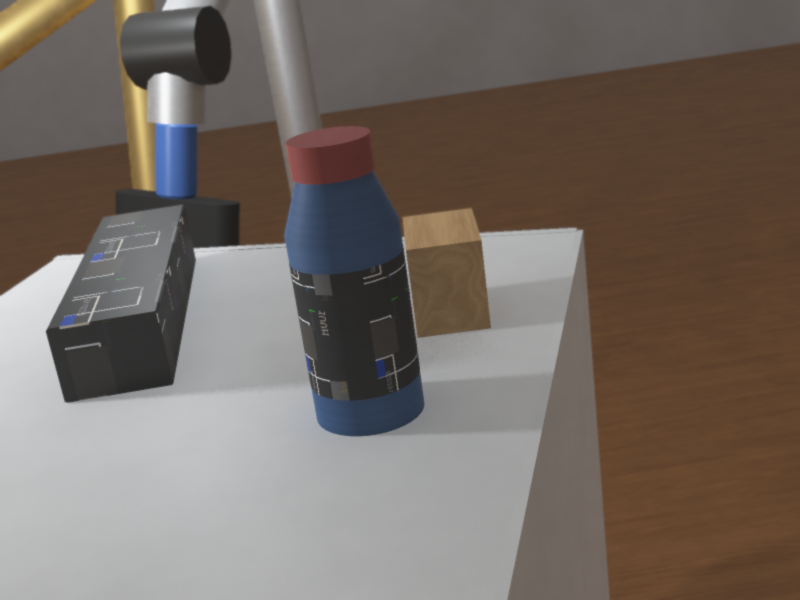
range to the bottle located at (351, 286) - 376 mm
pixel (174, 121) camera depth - 1018 mm
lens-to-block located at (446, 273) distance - 466 mm
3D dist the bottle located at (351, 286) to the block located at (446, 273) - 98 mm
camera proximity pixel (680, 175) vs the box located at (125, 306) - the box located at (125, 306)
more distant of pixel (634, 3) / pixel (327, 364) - pixel (634, 3)
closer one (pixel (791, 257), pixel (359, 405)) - pixel (359, 405)
